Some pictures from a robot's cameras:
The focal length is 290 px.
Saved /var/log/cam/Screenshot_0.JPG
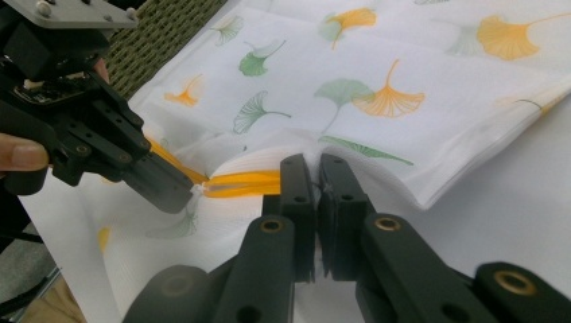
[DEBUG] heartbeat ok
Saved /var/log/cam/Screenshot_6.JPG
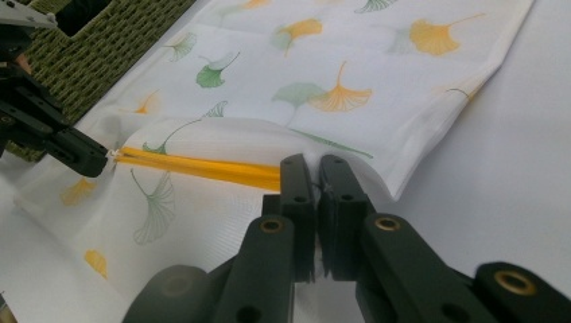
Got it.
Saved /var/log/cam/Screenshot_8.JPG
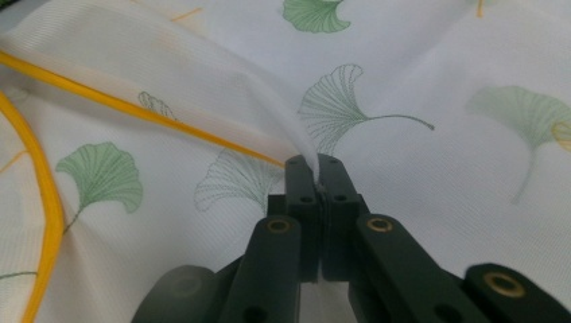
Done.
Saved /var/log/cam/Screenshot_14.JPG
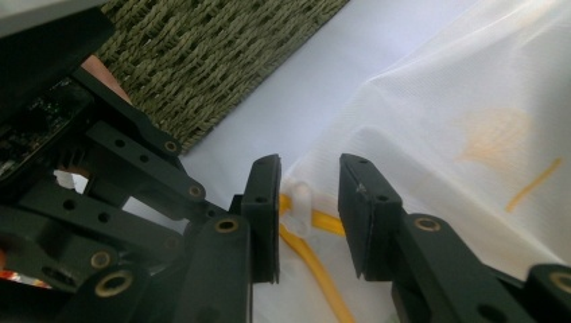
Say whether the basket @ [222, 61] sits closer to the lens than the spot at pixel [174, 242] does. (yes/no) No.
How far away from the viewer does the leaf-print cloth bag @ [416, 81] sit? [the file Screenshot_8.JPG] Roughly 14.5 cm.
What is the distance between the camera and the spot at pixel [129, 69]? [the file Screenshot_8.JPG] Roughly 13.0 cm.
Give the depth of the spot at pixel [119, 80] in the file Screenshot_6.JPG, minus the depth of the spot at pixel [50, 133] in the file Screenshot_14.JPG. 34.7 cm.
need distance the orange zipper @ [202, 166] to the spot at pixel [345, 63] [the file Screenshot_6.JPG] Roughly 17.5 cm.
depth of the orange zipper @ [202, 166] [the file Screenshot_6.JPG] Roughly 16.9 cm.
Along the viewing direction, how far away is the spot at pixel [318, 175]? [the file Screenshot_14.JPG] Roughly 16.7 cm.
